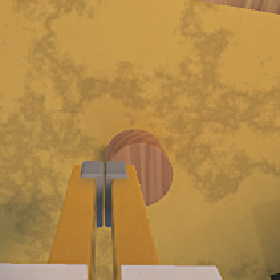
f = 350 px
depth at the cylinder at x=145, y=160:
0.210 m.
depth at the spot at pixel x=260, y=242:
0.272 m.
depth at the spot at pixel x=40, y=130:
0.227 m.
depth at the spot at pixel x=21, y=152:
0.230 m.
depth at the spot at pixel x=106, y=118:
0.230 m.
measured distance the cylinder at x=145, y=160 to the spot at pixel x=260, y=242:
0.116 m.
